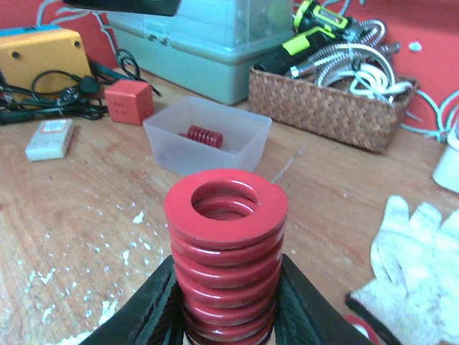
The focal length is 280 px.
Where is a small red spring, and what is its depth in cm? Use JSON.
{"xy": [206, 136], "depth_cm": 42.8}
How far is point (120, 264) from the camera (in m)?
0.28
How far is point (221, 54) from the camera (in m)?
0.49
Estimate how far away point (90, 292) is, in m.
0.26
